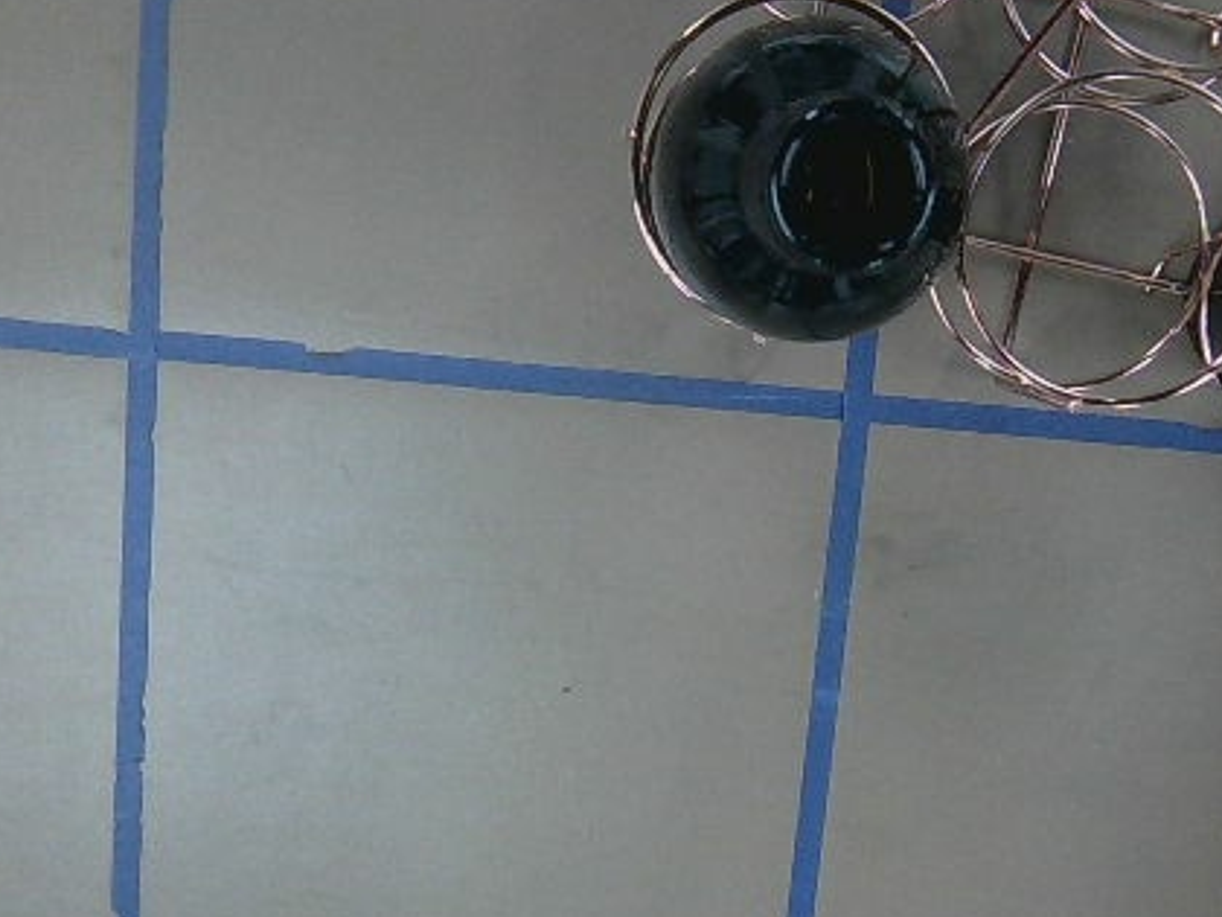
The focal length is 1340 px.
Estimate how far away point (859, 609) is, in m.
0.473
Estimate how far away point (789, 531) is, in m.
0.468
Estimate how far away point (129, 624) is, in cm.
46.8
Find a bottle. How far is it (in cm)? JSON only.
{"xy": [807, 193], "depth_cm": 20.1}
